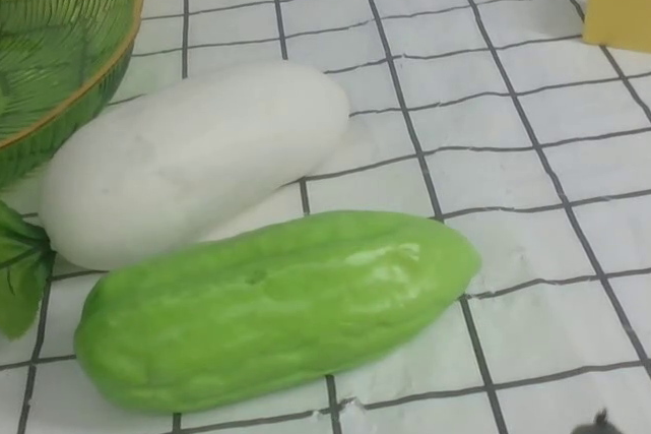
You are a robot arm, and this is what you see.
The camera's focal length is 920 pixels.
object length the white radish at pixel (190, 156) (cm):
12.6
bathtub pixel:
Not in the image.
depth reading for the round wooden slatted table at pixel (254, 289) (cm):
Round wooden slatted table not found.
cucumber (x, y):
(281, 304)
